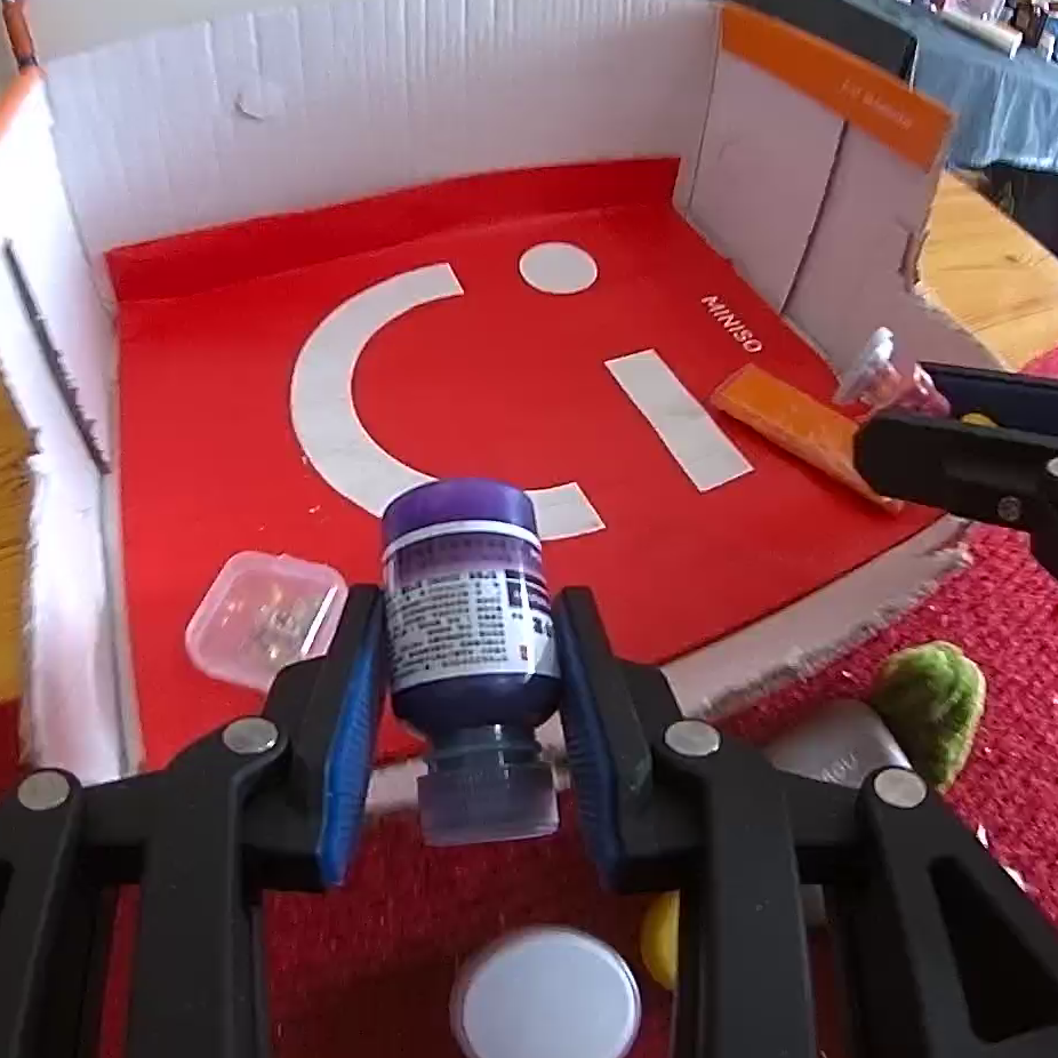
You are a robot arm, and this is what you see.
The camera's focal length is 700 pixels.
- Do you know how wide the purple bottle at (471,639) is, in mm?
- 25 mm.
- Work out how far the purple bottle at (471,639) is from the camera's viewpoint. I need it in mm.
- 98 mm.
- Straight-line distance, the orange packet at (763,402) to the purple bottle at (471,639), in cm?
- 15.9 cm.
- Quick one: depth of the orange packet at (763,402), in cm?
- 21.8 cm.
